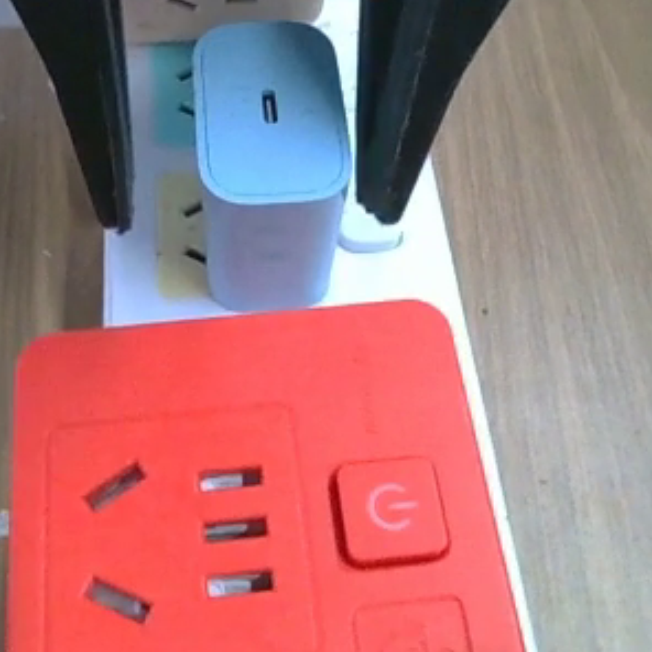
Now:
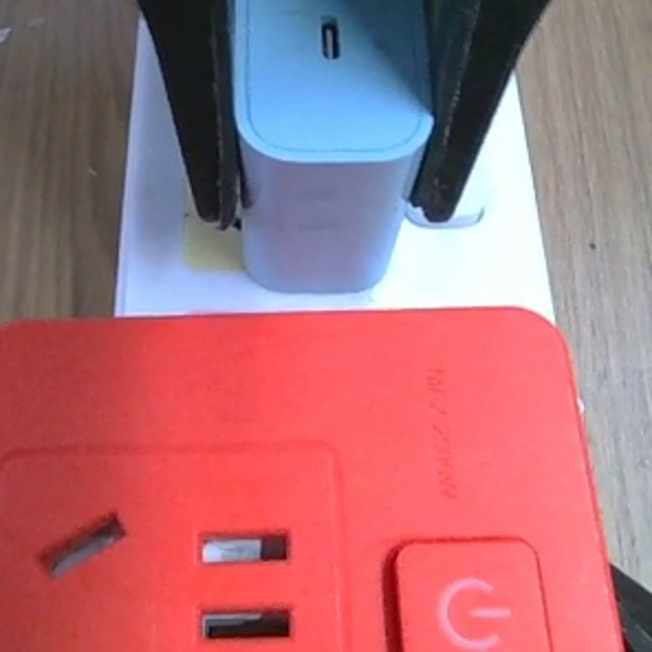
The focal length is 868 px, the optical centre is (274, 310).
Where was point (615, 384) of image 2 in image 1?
[502, 432]
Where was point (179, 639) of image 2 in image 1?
moved
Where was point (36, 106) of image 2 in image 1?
out of view
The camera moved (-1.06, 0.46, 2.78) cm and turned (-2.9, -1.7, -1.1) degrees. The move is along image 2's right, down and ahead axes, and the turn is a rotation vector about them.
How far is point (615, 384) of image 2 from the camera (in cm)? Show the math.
Match in image 1: (502, 432)
Lens distortion: small
Without the rotation = (502, 432) rotated by (2.9, 1.7, 1.1) degrees = (526, 393)
Shift in x = 526 - 615 = -89 px
Pixels from centre = 526 - 274 = 252 px
Depth = (focal length * move right - pixels from centre * move ahead) / shift = (868 * (-1.06) - 252 * 2.78) / (-89) = (-920.08 - 700.56) / (-89) = -1620.64 / (-89) = 18.2 cm
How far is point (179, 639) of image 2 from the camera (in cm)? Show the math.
Match in image 1: it moved, so can't triangulate
Depth ≈ 7.3 cm
